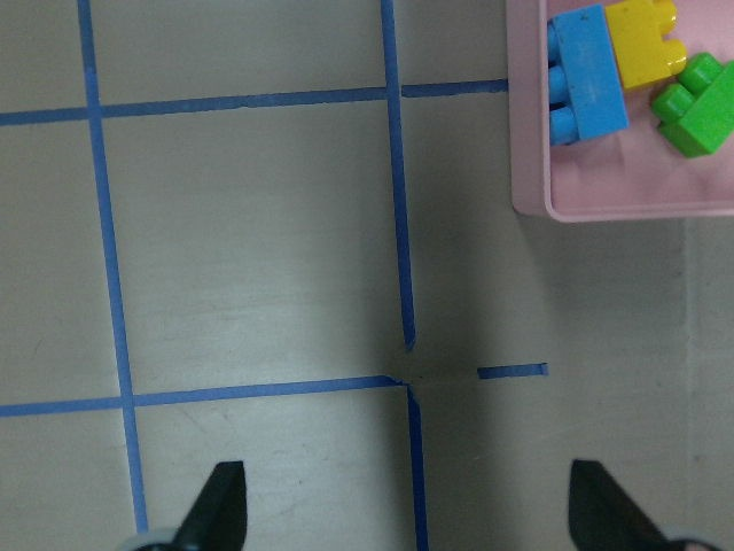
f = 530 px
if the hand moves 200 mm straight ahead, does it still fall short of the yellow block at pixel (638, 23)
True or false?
true
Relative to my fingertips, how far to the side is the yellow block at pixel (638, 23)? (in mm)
I'd say 189 mm right.
